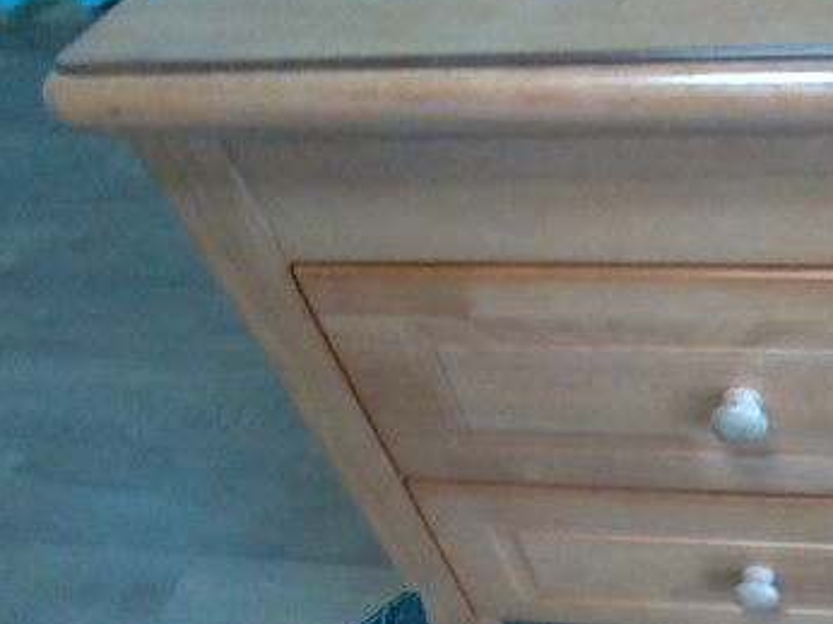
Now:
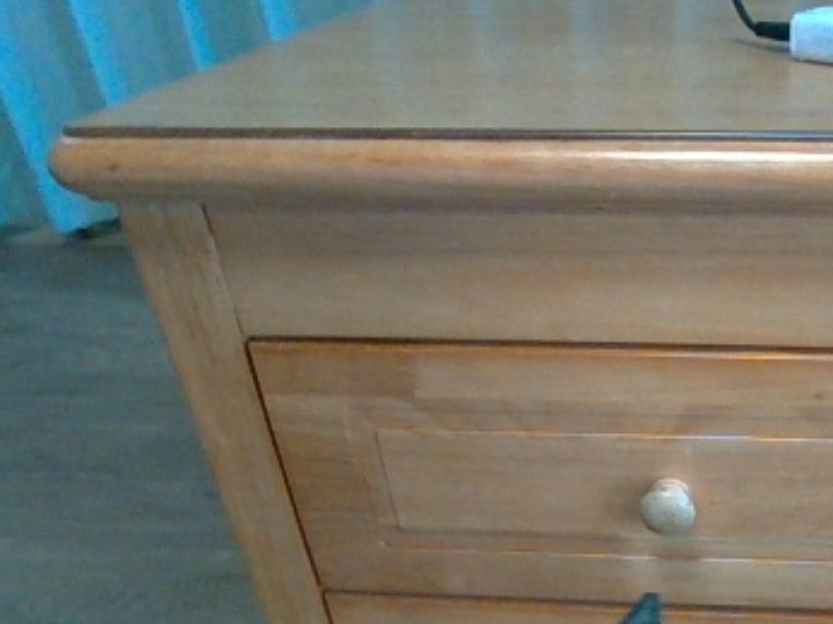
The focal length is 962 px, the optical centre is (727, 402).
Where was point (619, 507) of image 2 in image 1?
[689, 412]
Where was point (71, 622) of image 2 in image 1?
[175, 446]
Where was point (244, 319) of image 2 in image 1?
[284, 244]
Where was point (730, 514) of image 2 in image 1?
[803, 418]
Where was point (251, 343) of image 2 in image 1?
[295, 268]
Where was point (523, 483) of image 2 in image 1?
[590, 390]
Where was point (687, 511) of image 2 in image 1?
[759, 425]
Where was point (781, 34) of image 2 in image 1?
out of view
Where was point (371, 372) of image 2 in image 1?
[424, 293]
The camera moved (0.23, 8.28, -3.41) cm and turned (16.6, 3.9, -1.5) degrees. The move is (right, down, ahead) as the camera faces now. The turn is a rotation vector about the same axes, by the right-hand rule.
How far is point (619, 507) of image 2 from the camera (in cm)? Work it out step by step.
In image 1: (689, 412)
Lens distortion: small
Corrected for the turn = (689, 412) rotated by (-16.6, -3.9, 1.5) degrees = (615, 699)
Shift in y = 699 - 507 = 192 px
Pixels from centre = 699 - 402 = 297 px
Depth = (focal length · move down - pixels from centre · move ahead) / shift = (962 · 8.28 - 297 · (-3.41)) / 192 = (7965.36 - (-1012.77)) / 192 = 8978.13 / 192 = 46.8 cm
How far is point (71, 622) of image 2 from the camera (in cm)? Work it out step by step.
In image 1: (175, 446)
Lens distortion: too large to triangulate
Estimated depth ≈ 87.0 cm
